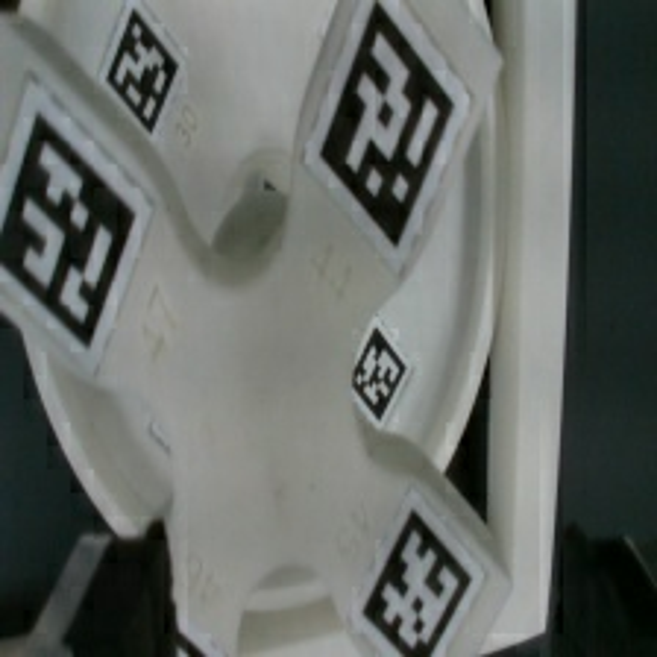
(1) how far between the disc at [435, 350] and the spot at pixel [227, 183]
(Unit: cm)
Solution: 10.6cm
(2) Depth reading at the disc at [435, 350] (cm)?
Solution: 22.3cm
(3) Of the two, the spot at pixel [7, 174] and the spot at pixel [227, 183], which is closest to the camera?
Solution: The spot at pixel [7, 174]
